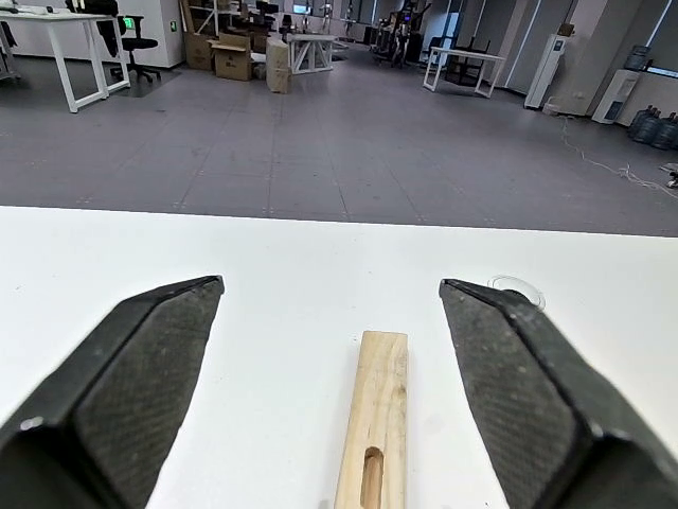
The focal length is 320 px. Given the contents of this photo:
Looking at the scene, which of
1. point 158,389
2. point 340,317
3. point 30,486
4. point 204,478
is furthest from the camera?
point 340,317

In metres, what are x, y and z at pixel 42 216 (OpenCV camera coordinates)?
(-0.321, -0.059, 0.345)

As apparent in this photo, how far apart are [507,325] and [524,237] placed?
455mm

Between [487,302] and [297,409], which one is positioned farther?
[297,409]

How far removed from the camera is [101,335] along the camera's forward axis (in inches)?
2.37

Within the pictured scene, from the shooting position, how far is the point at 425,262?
37.4 centimetres

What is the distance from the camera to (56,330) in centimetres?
23.9

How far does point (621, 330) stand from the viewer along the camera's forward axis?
31.9 centimetres

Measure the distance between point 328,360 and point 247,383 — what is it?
6.2 cm

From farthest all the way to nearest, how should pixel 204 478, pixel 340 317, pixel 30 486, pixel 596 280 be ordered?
1. pixel 596 280
2. pixel 340 317
3. pixel 204 478
4. pixel 30 486

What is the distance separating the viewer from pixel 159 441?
0.066m

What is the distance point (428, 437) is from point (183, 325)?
7.64 inches

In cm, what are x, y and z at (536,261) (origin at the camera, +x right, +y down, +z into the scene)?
(24.9, -1.3, 40.8)

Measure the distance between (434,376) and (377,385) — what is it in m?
0.062

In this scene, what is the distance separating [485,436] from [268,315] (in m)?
0.227

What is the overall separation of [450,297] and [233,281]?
0.253 m

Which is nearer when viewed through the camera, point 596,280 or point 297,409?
point 297,409

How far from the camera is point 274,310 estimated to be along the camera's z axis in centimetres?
28.5

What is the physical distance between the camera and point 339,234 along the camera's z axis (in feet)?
1.298

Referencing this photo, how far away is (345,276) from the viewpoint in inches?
13.20

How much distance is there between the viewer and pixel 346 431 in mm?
193

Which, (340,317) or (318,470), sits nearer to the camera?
(318,470)

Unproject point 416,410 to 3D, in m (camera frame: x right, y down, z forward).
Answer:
(0.054, 0.099, 0.227)
